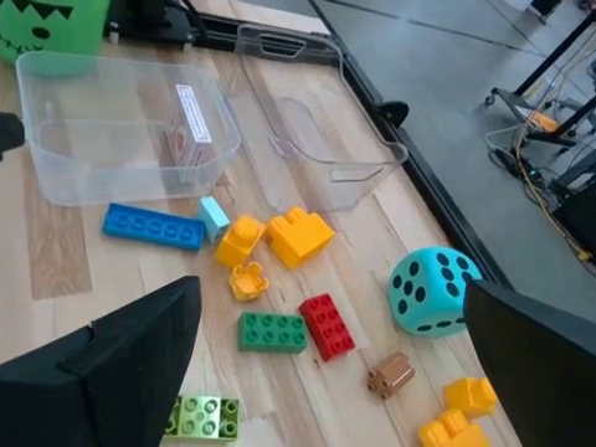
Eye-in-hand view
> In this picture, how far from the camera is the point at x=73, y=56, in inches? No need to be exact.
17 in.
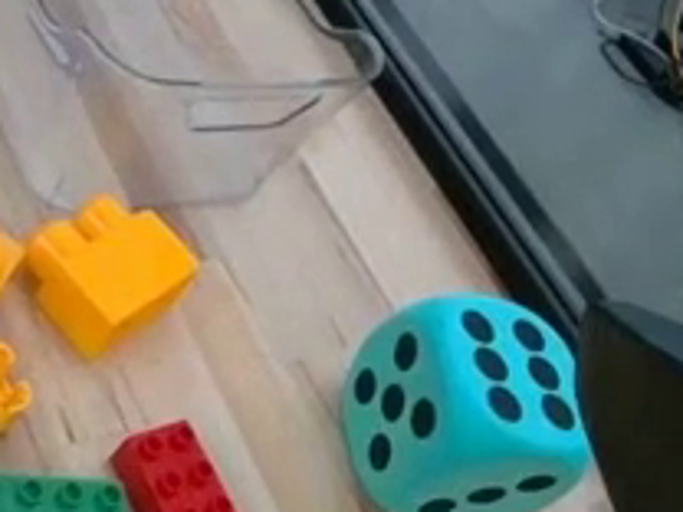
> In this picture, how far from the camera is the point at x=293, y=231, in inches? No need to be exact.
24 in.
